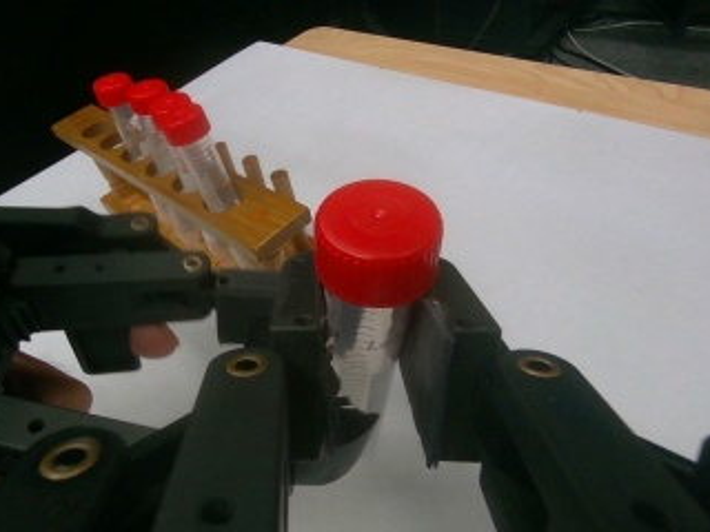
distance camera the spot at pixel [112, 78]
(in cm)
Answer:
25.3cm
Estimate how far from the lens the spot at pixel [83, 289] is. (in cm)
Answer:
10.5cm
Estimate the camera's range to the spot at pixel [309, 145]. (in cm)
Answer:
41.9cm
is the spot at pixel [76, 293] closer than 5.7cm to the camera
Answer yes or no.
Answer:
no
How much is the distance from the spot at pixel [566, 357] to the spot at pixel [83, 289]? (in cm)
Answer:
22.3cm
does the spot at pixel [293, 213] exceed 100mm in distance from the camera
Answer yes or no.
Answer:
yes
